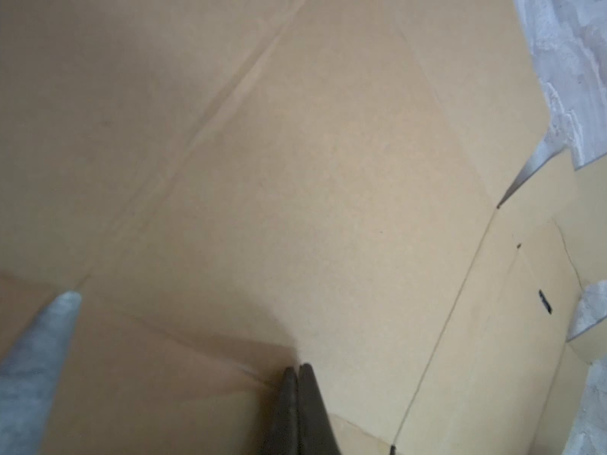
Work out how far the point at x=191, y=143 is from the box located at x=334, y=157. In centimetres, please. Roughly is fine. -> 6
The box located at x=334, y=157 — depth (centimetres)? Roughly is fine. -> 12
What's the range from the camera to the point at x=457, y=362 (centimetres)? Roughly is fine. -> 18
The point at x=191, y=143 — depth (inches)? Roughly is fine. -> 4
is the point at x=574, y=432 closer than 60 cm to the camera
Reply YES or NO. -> YES
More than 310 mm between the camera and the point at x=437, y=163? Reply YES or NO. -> NO
